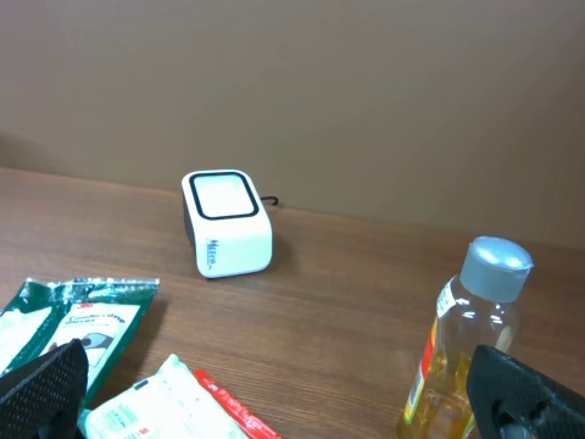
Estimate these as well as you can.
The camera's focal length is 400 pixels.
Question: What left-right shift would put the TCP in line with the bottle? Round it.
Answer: Right: 11 cm

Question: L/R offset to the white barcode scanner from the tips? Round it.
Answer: Left: 6 cm

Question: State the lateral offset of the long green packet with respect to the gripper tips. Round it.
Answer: Left: 17 cm

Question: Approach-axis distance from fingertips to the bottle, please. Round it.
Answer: Around 10 cm

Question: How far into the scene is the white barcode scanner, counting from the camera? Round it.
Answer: Around 45 cm

